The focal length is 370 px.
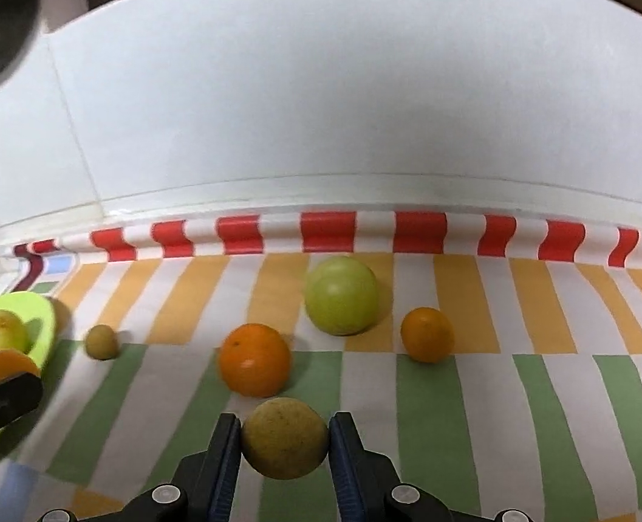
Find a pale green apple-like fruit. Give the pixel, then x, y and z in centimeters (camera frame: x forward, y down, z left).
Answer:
(341, 296), at (22.2, 2.1, -1.2)

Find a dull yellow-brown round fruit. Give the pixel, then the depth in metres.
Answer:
(285,446), 0.098 metres

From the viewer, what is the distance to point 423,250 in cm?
30.6

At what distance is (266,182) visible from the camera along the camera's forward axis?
0.311 meters

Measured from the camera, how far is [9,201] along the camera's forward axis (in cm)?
32.8

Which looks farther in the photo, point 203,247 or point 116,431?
point 203,247

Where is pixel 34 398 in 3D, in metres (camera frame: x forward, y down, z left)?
(0.120, 0.055, 0.125)

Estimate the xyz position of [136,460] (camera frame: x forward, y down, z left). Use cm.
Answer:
(16.6, 10.8, 10.1)

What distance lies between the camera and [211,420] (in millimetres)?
189

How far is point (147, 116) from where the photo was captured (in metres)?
0.280

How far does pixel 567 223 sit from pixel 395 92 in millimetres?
180

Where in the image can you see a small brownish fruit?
(102, 340)

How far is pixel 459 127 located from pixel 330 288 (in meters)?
0.168

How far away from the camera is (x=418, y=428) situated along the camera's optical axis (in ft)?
0.586

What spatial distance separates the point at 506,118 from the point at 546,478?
0.252 metres

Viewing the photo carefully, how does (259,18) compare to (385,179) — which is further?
(385,179)

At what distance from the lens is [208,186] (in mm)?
316

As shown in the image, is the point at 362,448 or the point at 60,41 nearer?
the point at 362,448

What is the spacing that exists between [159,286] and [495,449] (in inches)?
10.98

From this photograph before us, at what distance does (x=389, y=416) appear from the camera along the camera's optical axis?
0.187m
